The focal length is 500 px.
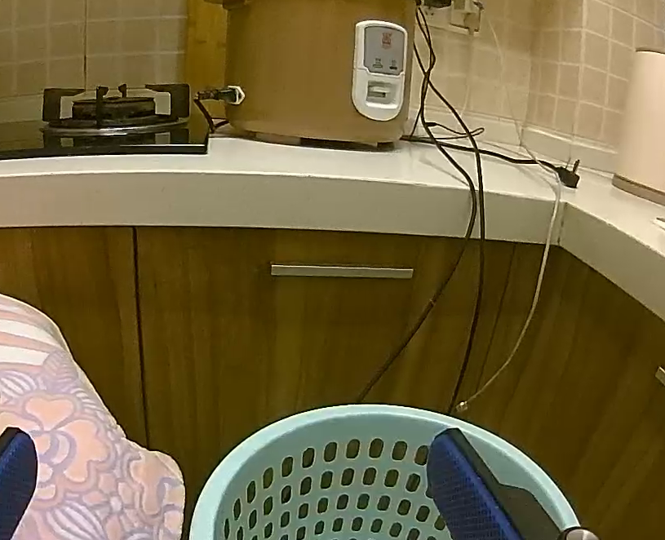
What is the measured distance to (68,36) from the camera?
823 millimetres

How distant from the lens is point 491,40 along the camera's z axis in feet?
3.32

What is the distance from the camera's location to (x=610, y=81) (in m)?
0.89

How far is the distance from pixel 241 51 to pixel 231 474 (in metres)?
0.51

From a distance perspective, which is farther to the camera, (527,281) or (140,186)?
(527,281)

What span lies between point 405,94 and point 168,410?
0.48 meters

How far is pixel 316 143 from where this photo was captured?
0.63m

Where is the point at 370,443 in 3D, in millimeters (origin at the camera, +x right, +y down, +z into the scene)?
(36, 145, 409)

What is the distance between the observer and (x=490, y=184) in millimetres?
510

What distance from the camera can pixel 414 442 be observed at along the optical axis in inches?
16.07

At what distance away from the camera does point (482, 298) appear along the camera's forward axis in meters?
0.54

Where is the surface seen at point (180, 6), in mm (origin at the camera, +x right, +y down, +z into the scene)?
(-272, -523, 857)

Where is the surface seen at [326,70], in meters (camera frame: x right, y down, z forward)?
(0.000, -0.237, 0.568)

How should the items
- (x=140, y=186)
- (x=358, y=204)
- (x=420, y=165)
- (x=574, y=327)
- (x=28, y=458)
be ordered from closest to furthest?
(x=28, y=458) < (x=140, y=186) < (x=358, y=204) < (x=574, y=327) < (x=420, y=165)

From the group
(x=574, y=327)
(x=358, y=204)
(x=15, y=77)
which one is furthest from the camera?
(x=15, y=77)

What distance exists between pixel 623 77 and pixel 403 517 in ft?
3.19

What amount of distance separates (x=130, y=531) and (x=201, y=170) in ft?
0.98

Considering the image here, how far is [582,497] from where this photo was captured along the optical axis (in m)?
0.46

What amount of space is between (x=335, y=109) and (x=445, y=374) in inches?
13.30

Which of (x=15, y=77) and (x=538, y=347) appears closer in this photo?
(x=538, y=347)

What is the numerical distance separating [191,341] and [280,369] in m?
0.10

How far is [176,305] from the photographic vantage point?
0.48m

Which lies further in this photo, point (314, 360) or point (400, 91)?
point (400, 91)
